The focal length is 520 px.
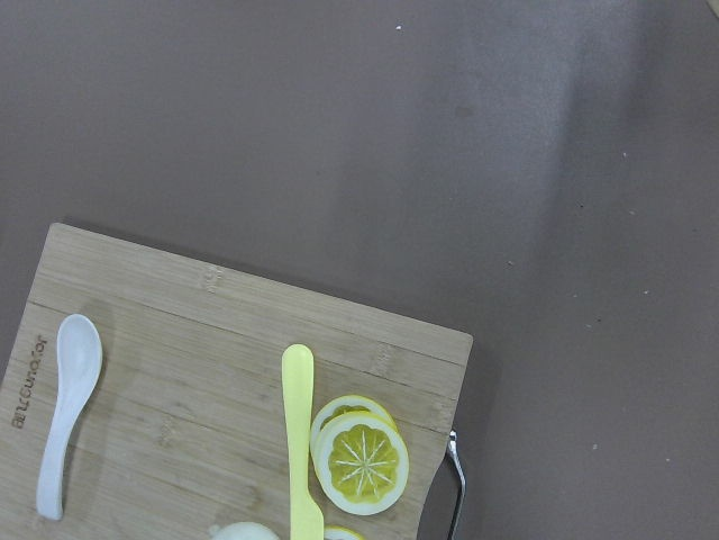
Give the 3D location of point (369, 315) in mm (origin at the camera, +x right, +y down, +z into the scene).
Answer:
(5, 32, 347)

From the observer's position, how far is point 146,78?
0.418 meters

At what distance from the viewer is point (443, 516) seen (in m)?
0.338

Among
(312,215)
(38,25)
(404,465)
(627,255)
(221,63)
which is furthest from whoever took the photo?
(38,25)

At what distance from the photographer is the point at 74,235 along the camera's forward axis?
398mm

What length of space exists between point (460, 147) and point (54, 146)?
0.327 m

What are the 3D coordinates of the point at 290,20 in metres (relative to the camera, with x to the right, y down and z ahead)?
(-0.054, -0.191, 0.401)

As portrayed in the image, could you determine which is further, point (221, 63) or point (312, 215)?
point (221, 63)

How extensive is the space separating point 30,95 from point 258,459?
35.6cm

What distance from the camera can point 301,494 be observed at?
0.333 m

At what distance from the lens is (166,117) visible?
41.0cm

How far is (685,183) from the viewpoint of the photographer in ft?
1.103

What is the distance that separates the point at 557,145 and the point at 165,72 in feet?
1.002

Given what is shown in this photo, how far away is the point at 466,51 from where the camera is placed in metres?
0.373

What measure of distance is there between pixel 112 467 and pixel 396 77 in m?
0.347

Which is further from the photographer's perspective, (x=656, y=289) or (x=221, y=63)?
(x=221, y=63)

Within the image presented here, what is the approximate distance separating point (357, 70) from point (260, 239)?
0.475 feet

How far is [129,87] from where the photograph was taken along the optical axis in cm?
42.0

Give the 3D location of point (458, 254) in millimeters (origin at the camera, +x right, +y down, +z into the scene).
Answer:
(67, -9, 357)

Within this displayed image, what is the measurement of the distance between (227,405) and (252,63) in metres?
0.257

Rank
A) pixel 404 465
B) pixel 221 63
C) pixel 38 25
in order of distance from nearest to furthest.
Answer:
pixel 404 465
pixel 221 63
pixel 38 25

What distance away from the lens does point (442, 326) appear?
1.115 ft
